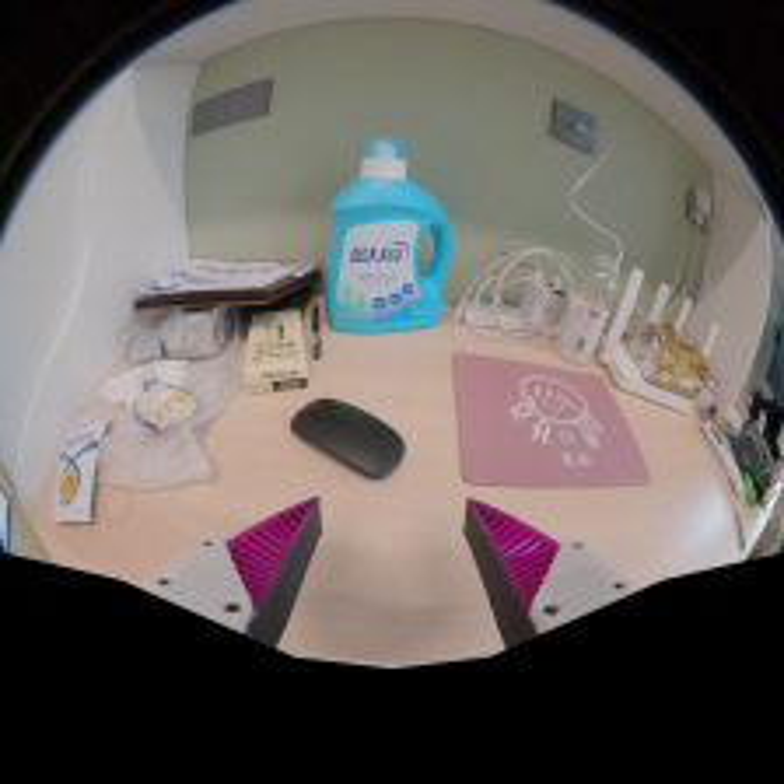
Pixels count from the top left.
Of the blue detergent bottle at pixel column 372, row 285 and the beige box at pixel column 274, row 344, the blue detergent bottle is taller.
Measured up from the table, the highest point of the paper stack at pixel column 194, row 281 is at 9 cm.
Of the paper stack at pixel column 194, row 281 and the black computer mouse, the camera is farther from the paper stack.
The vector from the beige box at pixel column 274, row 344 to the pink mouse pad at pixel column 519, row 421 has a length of 30 cm.
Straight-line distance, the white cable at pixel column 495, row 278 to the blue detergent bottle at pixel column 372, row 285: 24 cm.
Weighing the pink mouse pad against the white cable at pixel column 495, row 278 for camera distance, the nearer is the pink mouse pad.
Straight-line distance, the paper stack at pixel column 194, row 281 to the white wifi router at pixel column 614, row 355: 70 cm.
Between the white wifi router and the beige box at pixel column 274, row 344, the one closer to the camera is the beige box.
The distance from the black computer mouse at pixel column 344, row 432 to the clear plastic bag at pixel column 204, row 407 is 15 cm.
